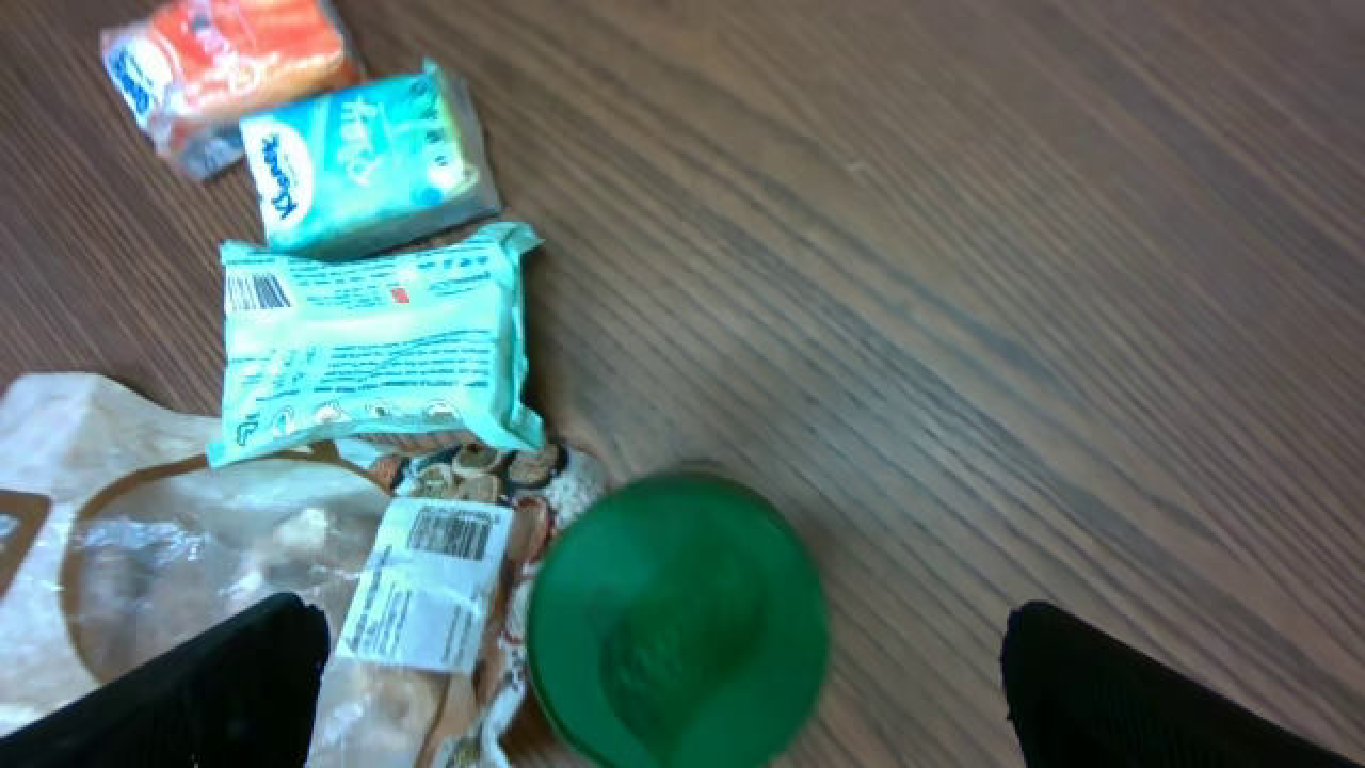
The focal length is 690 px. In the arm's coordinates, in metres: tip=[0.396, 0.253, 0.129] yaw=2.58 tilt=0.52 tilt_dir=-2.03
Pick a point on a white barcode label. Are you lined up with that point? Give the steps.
White barcode label: pixel (423, 589)
Spot straight below the gripper: (691, 567)
Offset right in the picture ≈ -0.080 m
Offset up in the picture ≈ -0.017 m
Picture right, in the arm's axes = (cos(yaw), sin(yaw)) = (cos(2.58), sin(2.58)) = (-0.846, 0.533)
Picture up, in the arm's axes = (-sin(yaw), cos(yaw)) = (-0.533, -0.846)
Move = offset right · picture right + offset up · picture up = -0.080 · (-0.846, 0.533) + (-0.017) · (-0.533, -0.846) = (0.077, -0.028) m
New position = tip + move = (0.396, 0.253) + (0.077, -0.028) = (0.473, 0.225) m
Length of the move = √(0.077² + (-0.028)²) = 0.082 m
Lined up (within 0.02 m)? 0.082 ≥ 0.02, so no
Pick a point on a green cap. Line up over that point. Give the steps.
Green cap: pixel (679, 619)
Spot straight below the gripper: (691, 567)
Offset right in the picture ≈ -0.003 m
Offset up in the picture ≈ -0.011 m
Picture right, in the arm's axes = (cos(yaw), sin(yaw)) = (cos(2.58), sin(2.58)) = (-0.846, 0.533)
Picture up, in the arm's axes = (-sin(yaw), cos(yaw)) = (-0.533, -0.846)
Move = offset right · picture right + offset up · picture up = -0.003 · (-0.846, 0.533) + (-0.011) · (-0.533, -0.846) = (0.008, 0.008) m
New position = tip + move = (0.396, 0.253) + (0.008, 0.008) = (0.404, 0.261) m
Length of the move = √(0.008² + 0.008²) = 0.011 m
Lined up before moving (within 0.02 m)? 0.011 < 0.02, so yes
